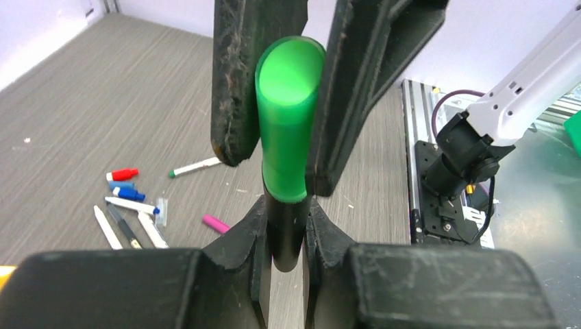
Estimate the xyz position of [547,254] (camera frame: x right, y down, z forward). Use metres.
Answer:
(0.409, 0.140, 0.466)

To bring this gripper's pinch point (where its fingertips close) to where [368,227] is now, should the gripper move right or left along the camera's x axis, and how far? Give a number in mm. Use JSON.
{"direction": "right", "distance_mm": 120}

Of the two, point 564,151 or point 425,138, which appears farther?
point 564,151

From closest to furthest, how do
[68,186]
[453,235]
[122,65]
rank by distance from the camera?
[68,186] < [453,235] < [122,65]

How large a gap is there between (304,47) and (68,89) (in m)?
0.61

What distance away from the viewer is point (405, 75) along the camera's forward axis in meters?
0.70

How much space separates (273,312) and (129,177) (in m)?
0.27

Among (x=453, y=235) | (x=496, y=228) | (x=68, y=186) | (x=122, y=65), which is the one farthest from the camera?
(x=122, y=65)

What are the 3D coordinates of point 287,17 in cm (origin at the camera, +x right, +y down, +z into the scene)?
(-0.1, -4.3, 8.5)

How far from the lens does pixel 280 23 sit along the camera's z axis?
80 millimetres

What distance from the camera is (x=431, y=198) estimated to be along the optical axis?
483 millimetres

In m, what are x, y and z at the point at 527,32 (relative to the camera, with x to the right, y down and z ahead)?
(0.469, -0.265, 0.580)

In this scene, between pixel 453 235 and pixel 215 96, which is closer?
pixel 215 96

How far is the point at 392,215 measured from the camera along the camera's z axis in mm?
467

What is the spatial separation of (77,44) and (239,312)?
0.73m

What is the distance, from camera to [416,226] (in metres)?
0.46

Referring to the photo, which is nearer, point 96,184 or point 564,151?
point 96,184

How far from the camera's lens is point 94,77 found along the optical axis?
21.31 inches

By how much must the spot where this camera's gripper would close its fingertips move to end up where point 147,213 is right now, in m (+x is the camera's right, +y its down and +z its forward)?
(-0.188, 0.045, 0.244)

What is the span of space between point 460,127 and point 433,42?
31.9 centimetres

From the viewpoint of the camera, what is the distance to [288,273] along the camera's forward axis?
1.262 feet

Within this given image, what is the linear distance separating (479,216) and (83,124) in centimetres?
66.7

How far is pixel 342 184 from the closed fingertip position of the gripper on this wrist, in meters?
0.35

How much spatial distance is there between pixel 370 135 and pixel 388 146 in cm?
4.0

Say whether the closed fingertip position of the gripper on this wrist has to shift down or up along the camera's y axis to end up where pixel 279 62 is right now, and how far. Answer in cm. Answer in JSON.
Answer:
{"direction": "up", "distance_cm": 4.0}

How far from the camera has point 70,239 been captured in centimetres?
36.3

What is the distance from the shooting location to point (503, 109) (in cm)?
35.3
